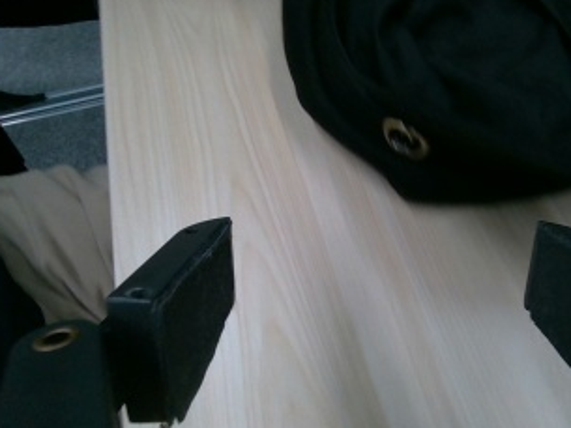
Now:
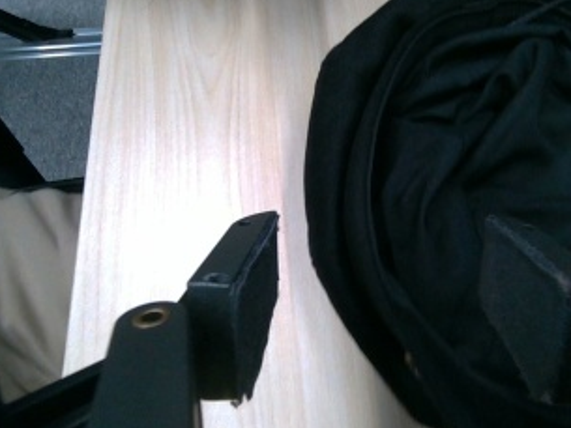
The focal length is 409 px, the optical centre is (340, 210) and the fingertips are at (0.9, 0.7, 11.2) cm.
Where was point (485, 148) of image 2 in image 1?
[418, 1]
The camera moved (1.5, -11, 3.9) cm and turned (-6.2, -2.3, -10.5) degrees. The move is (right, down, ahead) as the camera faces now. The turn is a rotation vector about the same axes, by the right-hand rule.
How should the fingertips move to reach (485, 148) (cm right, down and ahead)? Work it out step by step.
In image 1: (418, 1)
Lens distortion: small
Without the rotation = (418, 1) rotated by (6.2, 2.3, 10.5) degrees = (484, -40)
Parallax in y = -40 - 148 = -188 px
Pixels from centre = -40 - 210 = -250 px
Depth = (focal length * move down - pixels from centre * move ahead) / parallax = (409 * (-11) - (-250) * 3.9) / (-188) = (-4499 - (-975)) / (-188) = -3524 / (-188) = 18.7 cm
Right of the camera = (x - centre x) * depth / focal length = (485 - 340) * 18.7 / 409 = 6.6 cm
Down from the camera = (y - centre y) * depth / focal length = (148 - 210) * 18.7 / 409 = -2.8 cm
Offset = (right, down, depth) - fingertips = (6.6, -2.8, 18.7) - (0.9, 0.7, 11.2) = (5.7, -3.5, 7.5) cm
Would the fingertips close on that exact spot? no
